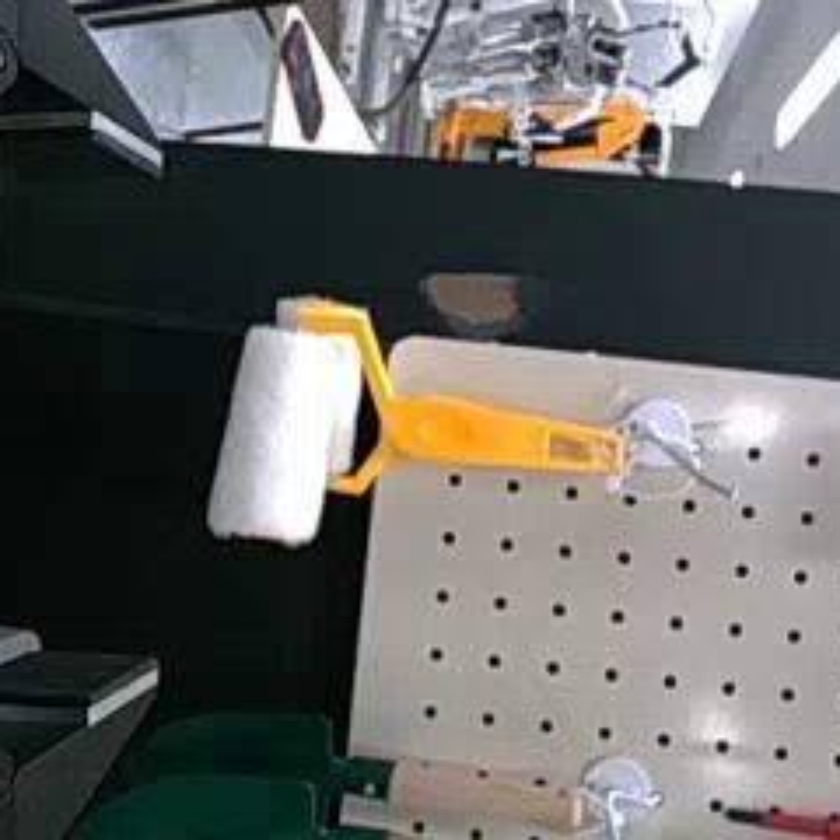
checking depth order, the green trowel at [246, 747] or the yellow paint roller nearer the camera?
the yellow paint roller
